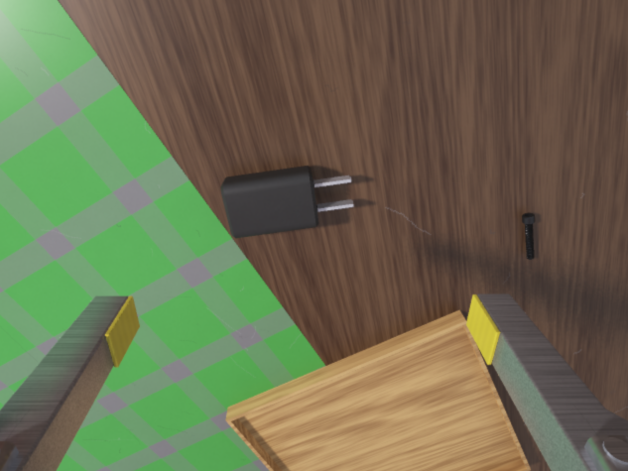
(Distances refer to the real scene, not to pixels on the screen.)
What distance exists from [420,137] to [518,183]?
0.06m

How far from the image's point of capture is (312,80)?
0.617 ft

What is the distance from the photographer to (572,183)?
21.6 centimetres

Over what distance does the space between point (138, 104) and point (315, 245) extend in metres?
0.11

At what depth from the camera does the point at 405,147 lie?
20.3cm

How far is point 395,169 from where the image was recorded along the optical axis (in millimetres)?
208

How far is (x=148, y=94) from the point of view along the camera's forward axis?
18.7cm

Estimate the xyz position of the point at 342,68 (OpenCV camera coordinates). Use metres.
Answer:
(0.013, -0.075, 0.187)

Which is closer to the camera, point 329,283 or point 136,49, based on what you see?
point 136,49

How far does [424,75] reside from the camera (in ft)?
0.62

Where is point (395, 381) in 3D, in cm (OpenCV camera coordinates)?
(5.2, 9.3, 26.5)

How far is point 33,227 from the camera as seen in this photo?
0.696 feet

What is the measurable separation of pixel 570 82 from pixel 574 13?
0.03m

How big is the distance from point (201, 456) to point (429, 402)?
0.16 metres

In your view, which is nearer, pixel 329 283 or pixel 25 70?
pixel 25 70

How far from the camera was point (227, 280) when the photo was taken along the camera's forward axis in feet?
0.76
